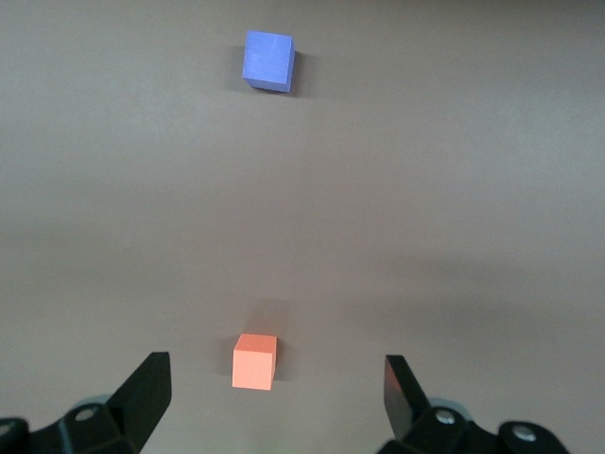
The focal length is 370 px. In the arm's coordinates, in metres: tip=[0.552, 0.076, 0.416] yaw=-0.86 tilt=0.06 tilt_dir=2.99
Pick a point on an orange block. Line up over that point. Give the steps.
Orange block: at (255, 352)
Going straight down, the gripper lands at: (306, 226)
Error right in the image: about -0.079 m
Error up in the image: about -0.187 m
Image right, in the arm's axes = (cos(yaw), sin(yaw)) = (cos(-0.86), sin(-0.86)) = (0.652, -0.758)
Image up, in the arm's axes = (-sin(yaw), cos(yaw)) = (0.758, 0.652)
Move = error right * image right + error up * image up = -0.079 * (0.652, -0.758) + (-0.187) * (0.758, 0.652) = (-0.193, -0.062) m
Target = tip + move = (0.552, 0.076) + (-0.193, -0.062) = (0.359, 0.014) m
Length of the move = sqrt((-0.193)^2 + (-0.062)^2) = 0.203 m
Lined up already (within 0.02 m)? 0.203 >= 0.02, so no
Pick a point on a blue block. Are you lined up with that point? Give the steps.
Blue block: at (269, 51)
Going straight down, the gripper lands at: (306, 226)
Error right in the image: about -0.043 m
Error up in the image: about 0.241 m
Image right, in the arm's axes = (cos(yaw), sin(yaw)) = (cos(-0.86), sin(-0.86)) = (0.652, -0.758)
Image up, in the arm's axes = (-sin(yaw), cos(yaw)) = (0.758, 0.652)
Move = error right * image right + error up * image up = -0.043 * (0.652, -0.758) + 0.241 * (0.758, 0.652) = (0.155, 0.190) m
Target = tip + move = (0.552, 0.076) + (0.155, 0.190) = (0.707, 0.266) m
Length of the move = sqrt(0.155^2 + 0.190^2) = 0.245 m
Lined up (within 0.02 m)? 0.245 >= 0.02, so no
